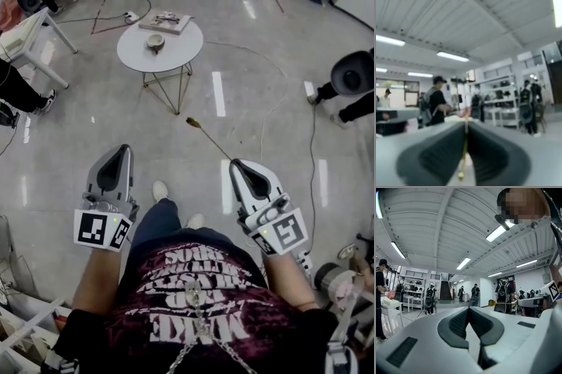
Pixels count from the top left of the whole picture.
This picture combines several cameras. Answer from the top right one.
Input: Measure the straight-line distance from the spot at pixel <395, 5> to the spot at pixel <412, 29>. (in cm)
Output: It's about 80.2 centimeters.
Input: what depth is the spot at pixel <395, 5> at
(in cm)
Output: Somewhere near 136.6 centimeters.
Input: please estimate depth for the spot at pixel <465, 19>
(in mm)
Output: Its depth is about 2103 millimeters.
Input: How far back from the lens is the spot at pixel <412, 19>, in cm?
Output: Estimated at 184.6 centimeters.
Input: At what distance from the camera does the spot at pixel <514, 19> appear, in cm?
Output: Around 219.1 centimeters.
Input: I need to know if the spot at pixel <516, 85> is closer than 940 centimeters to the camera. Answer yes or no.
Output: Yes.
